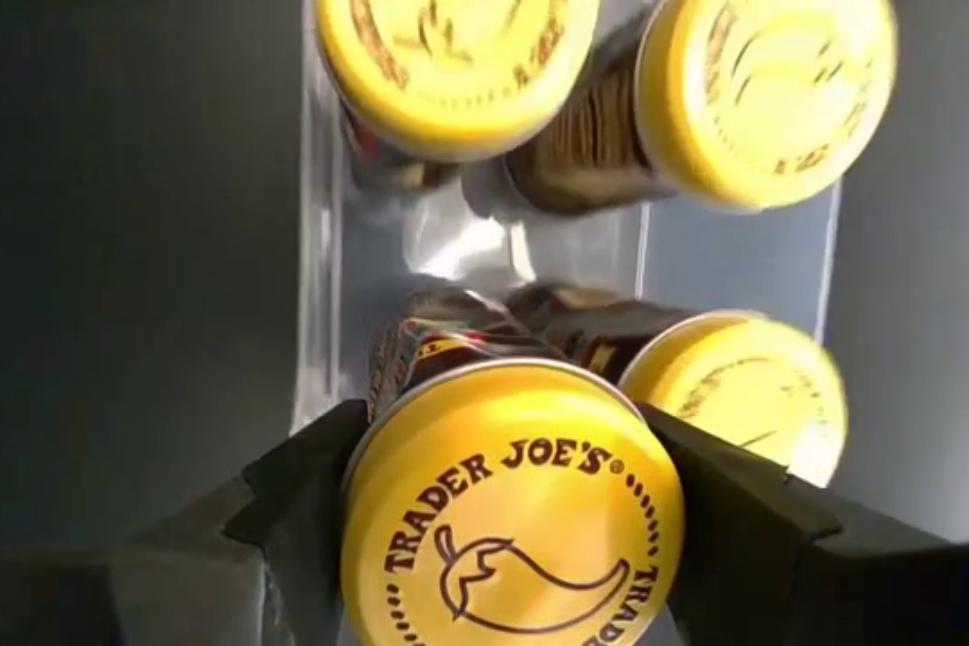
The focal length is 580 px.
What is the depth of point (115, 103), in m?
0.20
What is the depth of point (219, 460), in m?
0.22
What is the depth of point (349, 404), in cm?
10.5
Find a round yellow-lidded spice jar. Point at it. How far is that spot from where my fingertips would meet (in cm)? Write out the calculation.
Where the fingertips would meet: pixel (496, 425), depth ≈ 10.9 cm
Round yellow-lidded spice jar: pixel (514, 521), depth ≈ 7.7 cm
Ahead = object depth − fingertip depth = 7.7 − 10.9 = -3.2 cm
Right of the fingertips ≈ -0.1 cm
Down from the fingertips ≈ 0.7 cm
Total distance = √(ahead² + right² + down²) = √((-3.2)² + (-0.1)² + 0.7²) = 3.3 cm
